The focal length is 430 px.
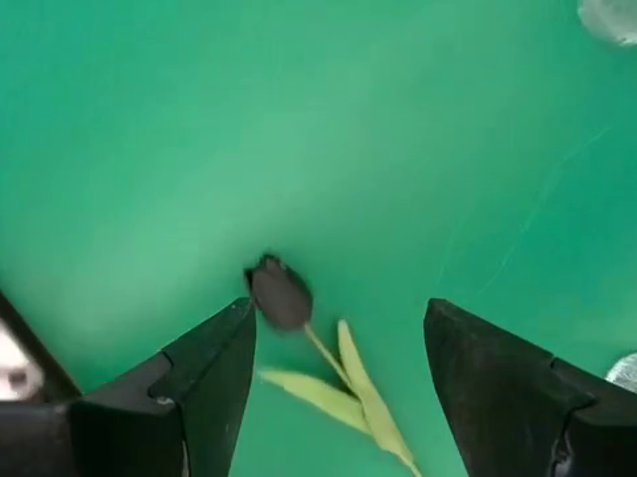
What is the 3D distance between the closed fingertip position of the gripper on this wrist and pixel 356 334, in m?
0.18

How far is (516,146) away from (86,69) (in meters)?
0.29

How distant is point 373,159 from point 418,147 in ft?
0.11

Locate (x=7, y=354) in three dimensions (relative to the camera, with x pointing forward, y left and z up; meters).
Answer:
(0.228, 0.176, -0.066)

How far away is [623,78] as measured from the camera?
0.32 metres

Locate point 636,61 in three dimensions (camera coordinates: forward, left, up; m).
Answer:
(0.318, -0.223, 0.125)

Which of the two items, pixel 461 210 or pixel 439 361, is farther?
pixel 461 210

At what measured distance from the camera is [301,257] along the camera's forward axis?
0.911 feet

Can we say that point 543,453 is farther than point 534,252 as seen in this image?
No

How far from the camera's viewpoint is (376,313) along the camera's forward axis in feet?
0.93

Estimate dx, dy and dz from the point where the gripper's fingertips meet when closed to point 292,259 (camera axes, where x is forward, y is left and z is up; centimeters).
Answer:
(16.7, 1.9, 0.7)

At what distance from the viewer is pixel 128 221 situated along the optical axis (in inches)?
10.31

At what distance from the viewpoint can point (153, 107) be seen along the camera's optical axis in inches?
10.57

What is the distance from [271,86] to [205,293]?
0.14 meters

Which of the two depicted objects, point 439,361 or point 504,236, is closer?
point 439,361

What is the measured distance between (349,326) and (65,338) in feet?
0.59

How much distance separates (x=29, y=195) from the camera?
254 millimetres

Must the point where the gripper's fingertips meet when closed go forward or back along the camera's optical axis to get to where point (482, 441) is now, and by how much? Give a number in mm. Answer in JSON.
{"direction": "back", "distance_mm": 33}

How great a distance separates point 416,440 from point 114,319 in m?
0.21

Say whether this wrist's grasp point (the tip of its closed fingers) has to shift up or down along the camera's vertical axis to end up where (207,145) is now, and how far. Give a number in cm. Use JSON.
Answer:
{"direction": "up", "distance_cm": 8.0}

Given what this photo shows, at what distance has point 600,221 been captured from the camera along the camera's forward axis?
30.9 cm

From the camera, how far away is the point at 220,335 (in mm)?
79

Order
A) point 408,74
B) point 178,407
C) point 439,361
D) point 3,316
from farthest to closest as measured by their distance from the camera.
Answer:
point 408,74
point 3,316
point 439,361
point 178,407

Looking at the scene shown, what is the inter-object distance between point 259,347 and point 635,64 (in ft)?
1.07

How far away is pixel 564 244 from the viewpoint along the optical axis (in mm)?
305

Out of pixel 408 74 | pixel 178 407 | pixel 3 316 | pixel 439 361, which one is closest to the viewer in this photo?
pixel 178 407

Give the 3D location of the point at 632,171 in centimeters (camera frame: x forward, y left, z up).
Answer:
(31.4, -21.8, 4.7)
